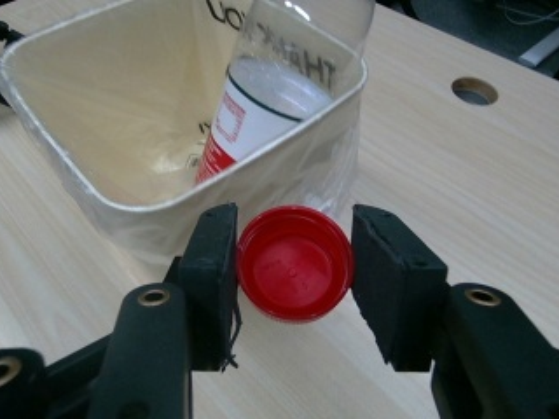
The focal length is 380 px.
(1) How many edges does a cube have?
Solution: Twelve edges
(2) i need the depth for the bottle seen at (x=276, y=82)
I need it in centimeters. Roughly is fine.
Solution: The picture puts the bottle seen at (x=276, y=82) at a depth of 18 centimetres.
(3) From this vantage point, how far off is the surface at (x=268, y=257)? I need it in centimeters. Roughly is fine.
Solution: The surface at (x=268, y=257) appears at a camera distance of 10 centimetres.
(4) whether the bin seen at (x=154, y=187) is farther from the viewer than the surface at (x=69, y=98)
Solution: Yes
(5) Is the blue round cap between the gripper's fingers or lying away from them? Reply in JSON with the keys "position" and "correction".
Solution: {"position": "between the gripper's fingers", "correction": "The cap is red, not blue."}
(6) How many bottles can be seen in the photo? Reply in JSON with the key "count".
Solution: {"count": 1}
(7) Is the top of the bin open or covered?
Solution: The top of the bin is open.
